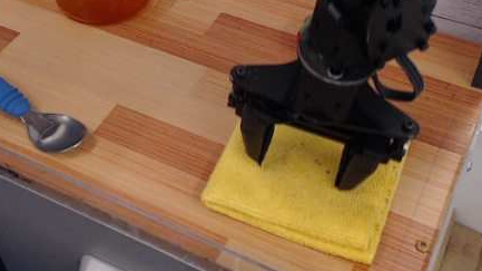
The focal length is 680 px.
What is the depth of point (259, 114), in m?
0.375
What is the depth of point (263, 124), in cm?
37.4
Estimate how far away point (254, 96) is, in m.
0.373
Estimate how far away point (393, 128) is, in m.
0.353
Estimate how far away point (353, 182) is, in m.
0.391
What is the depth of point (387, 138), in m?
0.370
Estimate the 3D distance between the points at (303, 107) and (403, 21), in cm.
8.7
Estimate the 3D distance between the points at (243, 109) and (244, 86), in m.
0.015
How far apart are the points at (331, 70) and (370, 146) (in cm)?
6.8
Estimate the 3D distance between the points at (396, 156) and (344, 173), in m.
0.032
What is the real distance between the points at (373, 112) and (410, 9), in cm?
9.5
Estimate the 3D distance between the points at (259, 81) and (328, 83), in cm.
5.7
